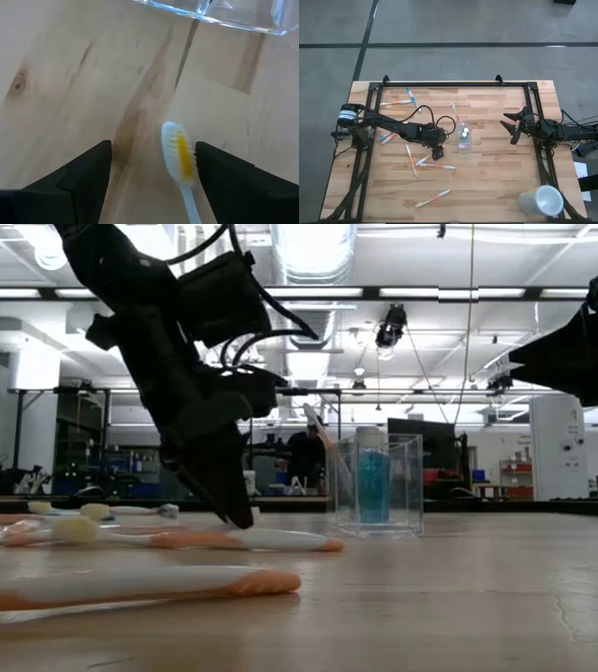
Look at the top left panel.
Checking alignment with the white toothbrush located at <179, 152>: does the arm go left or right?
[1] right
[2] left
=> 1
